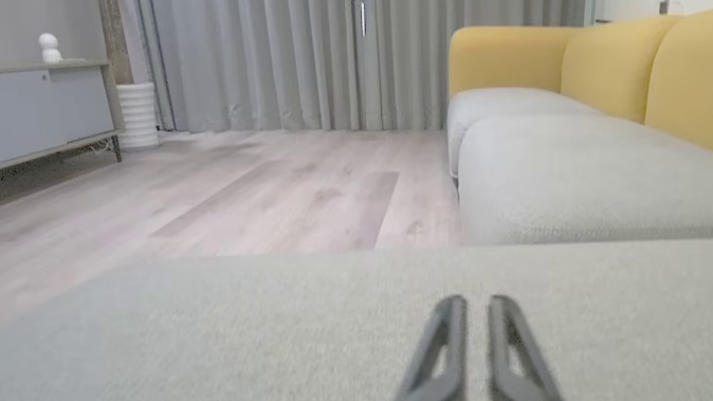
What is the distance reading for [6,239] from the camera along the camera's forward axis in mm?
1858

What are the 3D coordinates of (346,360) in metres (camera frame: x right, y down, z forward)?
(-0.007, 0.094, 0.305)

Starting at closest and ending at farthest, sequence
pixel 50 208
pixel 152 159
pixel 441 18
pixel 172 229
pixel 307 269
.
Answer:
pixel 307 269 < pixel 172 229 < pixel 50 208 < pixel 152 159 < pixel 441 18

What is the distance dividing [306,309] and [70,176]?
2.69 m

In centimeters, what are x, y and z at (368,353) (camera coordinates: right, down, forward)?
(0.7, 9.2, 30.9)

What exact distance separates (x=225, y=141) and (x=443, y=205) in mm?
2011

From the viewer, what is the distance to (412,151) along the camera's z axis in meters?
2.98

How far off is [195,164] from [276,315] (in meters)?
2.60

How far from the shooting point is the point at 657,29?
5.184ft

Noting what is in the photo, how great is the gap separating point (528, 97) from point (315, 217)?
0.99 m

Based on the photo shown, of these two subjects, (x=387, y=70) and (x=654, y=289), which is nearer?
(x=654, y=289)

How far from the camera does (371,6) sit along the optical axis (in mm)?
3655

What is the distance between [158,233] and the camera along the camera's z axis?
5.981 feet

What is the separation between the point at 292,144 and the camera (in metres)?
3.32

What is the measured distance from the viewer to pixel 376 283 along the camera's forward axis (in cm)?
41.1

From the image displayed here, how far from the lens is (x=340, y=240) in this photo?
1.62 metres

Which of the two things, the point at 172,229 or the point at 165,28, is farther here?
the point at 165,28

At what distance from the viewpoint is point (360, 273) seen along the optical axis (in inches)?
17.11

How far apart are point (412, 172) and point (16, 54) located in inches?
75.96

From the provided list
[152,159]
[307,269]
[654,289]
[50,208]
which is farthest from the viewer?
[152,159]

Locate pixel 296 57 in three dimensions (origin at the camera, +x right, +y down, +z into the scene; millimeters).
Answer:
(-379, -961, 3837)

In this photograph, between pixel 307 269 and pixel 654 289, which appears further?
pixel 307 269

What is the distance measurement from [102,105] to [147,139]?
46.2cm
